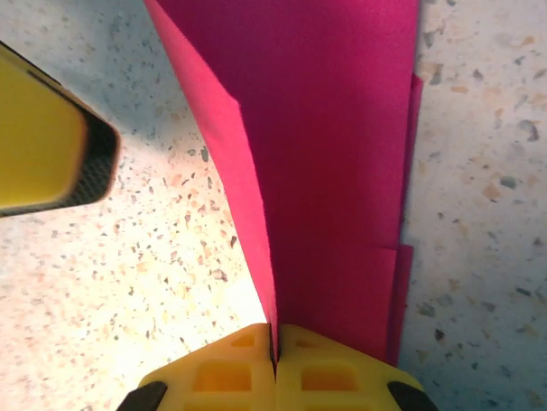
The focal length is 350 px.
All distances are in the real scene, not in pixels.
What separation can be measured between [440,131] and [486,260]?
0.029 meters

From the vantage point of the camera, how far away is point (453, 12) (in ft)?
0.252

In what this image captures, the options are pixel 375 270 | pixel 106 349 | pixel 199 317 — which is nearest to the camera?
pixel 375 270

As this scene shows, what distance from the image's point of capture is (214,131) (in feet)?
0.345

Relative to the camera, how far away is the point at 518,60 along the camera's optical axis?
0.071m

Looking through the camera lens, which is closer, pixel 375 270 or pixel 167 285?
pixel 375 270

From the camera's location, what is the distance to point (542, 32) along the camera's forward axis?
69 millimetres

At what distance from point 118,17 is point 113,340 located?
0.418ft

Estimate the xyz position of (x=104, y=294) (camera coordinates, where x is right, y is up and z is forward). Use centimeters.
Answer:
(-6.8, -3.6, 14.1)

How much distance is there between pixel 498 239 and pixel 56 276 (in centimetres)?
17.3

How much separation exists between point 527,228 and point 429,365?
36mm

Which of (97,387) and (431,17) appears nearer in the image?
(431,17)

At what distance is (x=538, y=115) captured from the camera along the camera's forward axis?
6.9 centimetres

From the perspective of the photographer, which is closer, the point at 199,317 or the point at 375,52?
the point at 375,52

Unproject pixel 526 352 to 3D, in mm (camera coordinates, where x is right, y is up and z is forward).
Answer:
(50, -29, 69)

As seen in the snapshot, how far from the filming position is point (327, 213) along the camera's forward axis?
87mm

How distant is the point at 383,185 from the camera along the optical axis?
8.2cm

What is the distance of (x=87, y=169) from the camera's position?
0.218 ft

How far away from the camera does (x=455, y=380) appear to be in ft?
0.247

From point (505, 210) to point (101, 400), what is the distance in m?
0.157

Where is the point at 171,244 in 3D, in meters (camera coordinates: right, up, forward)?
(-0.035, -0.013, 0.121)

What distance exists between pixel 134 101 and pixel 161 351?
92 mm

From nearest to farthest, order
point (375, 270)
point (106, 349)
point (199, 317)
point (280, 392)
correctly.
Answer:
point (280, 392) → point (375, 270) → point (199, 317) → point (106, 349)
